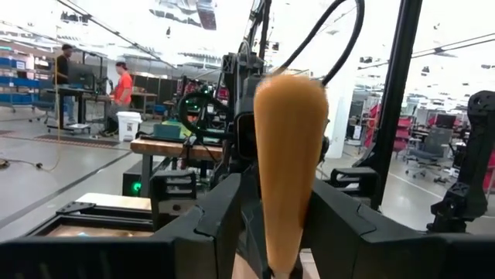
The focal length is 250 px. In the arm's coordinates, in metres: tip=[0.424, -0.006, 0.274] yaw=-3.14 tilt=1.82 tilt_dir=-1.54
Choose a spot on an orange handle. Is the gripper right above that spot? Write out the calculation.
Orange handle: at (285, 178)
Where the gripper would land: (264, 244)
Gap right in the image ≈ 0.000 m
Gap up in the image ≈ -0.030 m (measured in the arm's xy plane; from this camera angle, the point appears above the landing spot)
Image right, in the arm's axes = (cos(yaw), sin(yaw)) = (cos(-3.14), sin(-3.14)) = (-1.000, -0.002)
Image up, in the arm's axes = (-sin(yaw), cos(yaw)) = (0.002, -1.000)
Move = gap right × image right + gap up × image up = 0.000 × (-1.000, -0.002) + (-0.030) × (0.002, -1.000) = (0.000, 0.030) m
Goal = tip + move = (0.424, -0.006) + (0.000, 0.030) = (0.424, 0.024) m
Length of the move = √(0.000² + 0.030²) = 0.030 m
Lined up (within 0.02 m)? 0.030 ≥ 0.02, so no
